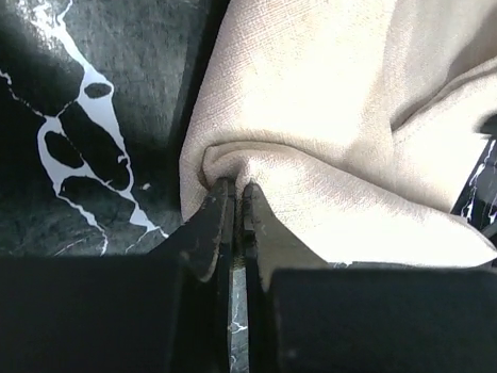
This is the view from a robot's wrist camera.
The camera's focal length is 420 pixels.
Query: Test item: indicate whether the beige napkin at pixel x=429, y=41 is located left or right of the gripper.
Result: Going by the photo, right.
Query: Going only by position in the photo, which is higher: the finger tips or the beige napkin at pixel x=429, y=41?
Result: The beige napkin at pixel x=429, y=41 is higher in the photo.
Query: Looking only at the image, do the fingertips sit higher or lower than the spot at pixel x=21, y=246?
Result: The fingertips are higher in the image.
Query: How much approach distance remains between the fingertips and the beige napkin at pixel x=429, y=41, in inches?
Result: It's 3.6 inches.
